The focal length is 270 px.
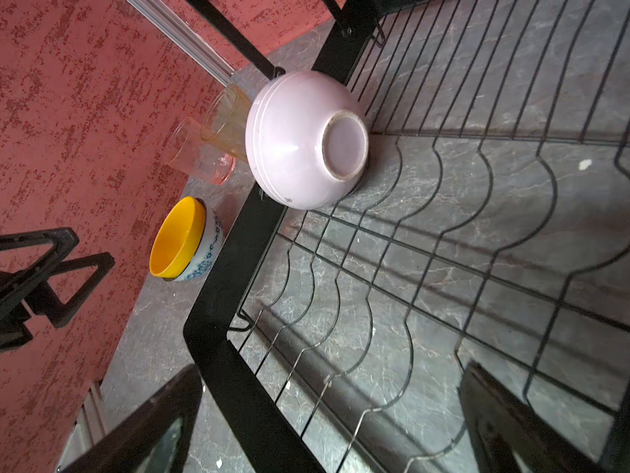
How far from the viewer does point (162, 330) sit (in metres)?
0.459

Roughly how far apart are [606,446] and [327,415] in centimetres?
16.6

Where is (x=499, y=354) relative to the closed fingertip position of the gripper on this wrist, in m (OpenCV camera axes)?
(0.108, 0.019, 0.062)

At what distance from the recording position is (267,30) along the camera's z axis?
0.546 metres

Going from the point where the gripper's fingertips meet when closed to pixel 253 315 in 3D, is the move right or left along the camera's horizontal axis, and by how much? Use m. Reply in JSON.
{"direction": "left", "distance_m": 0.074}

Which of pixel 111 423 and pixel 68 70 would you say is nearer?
pixel 111 423

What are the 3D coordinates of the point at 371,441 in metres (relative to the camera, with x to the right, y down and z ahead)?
(0.041, 0.137, 0.192)

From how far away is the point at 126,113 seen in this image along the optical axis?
57.5 centimetres

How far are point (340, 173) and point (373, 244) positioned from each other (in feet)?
0.221

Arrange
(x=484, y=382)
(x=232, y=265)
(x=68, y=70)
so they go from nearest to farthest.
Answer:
(x=484, y=382) < (x=232, y=265) < (x=68, y=70)

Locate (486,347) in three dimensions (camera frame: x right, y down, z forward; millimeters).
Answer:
(106, 64, 161)

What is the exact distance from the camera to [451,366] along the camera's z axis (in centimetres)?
17.4

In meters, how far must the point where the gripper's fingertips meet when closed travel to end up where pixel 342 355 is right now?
0.140

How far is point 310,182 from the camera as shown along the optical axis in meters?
0.204

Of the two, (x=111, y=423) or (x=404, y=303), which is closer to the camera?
(x=404, y=303)

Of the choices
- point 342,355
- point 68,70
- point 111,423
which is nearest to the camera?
point 342,355

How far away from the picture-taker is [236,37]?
8.34 inches

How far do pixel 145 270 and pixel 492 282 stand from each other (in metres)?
0.684

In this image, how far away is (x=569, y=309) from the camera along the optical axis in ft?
0.468

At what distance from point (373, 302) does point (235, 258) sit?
0.149 meters

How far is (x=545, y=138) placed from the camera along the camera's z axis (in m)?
0.174

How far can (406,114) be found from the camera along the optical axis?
249 millimetres

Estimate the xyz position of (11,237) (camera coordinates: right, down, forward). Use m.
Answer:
(-0.224, 0.001, 0.208)

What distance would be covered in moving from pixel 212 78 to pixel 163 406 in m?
0.777

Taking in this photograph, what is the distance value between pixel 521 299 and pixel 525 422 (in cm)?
12.1

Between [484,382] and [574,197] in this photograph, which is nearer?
[484,382]

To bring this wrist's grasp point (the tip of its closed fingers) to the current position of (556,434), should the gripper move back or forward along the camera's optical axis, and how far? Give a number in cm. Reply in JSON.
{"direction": "back", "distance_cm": 3.3}
